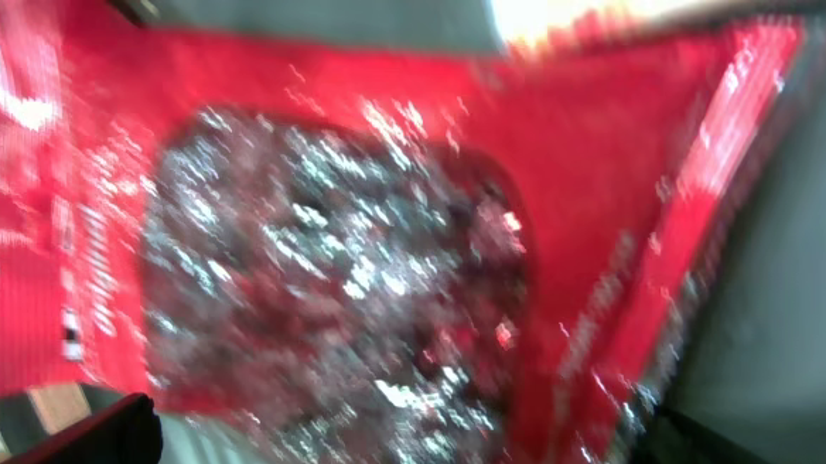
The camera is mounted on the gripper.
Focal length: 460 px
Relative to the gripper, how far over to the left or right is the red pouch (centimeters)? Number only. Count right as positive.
3.8

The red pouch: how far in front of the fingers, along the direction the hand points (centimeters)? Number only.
0.7

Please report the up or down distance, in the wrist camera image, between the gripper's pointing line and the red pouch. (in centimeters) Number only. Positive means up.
5.8

